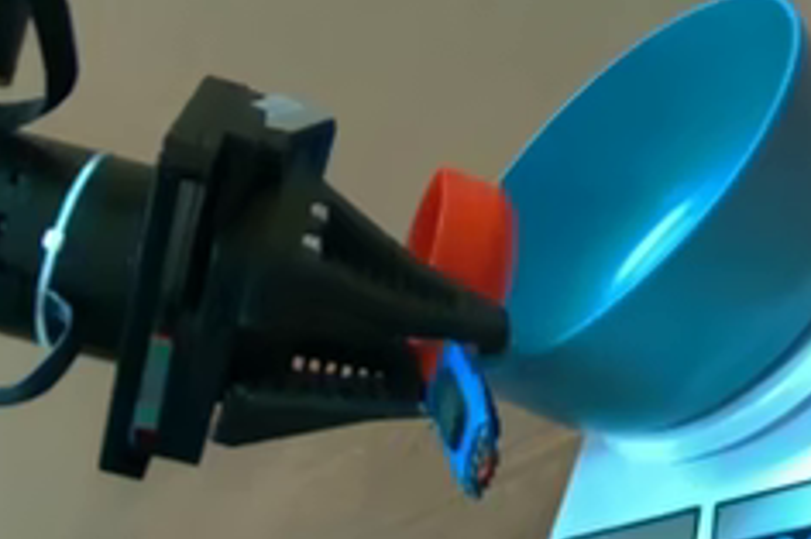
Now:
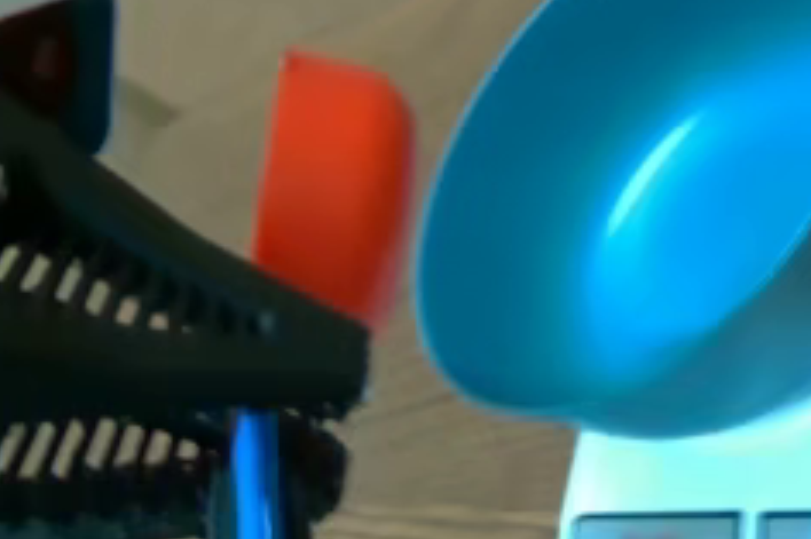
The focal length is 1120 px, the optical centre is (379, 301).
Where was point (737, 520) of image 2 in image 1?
[696, 513]
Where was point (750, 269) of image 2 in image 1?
hidden
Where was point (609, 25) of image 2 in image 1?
[609, 133]
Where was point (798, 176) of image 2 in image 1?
hidden
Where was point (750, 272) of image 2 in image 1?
hidden
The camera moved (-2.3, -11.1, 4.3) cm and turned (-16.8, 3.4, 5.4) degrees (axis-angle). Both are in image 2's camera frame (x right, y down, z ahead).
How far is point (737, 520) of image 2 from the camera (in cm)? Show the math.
Same point in image 1: (696, 513)
Lens distortion: small
With the camera's turn undone = (696, 513) rotated by (16.8, -3.4, -5.4) degrees = (625, 154)
Disparity in y = 154 − 520 = -366 px
Pixels from centre = 154 − 301 = -147 px
Depth = (focal length × move down − pixels from centre × move ahead) / disparity = (1120 × (-11.1) − (-147) × 4.3) / (-366) = (-12432 − (-632.1)) / (-366) = -11799.9 / (-366) = 32.2 cm
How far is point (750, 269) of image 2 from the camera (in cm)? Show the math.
Same point in image 1: hidden, so can't triangulate
Depth ≈ 34.3 cm
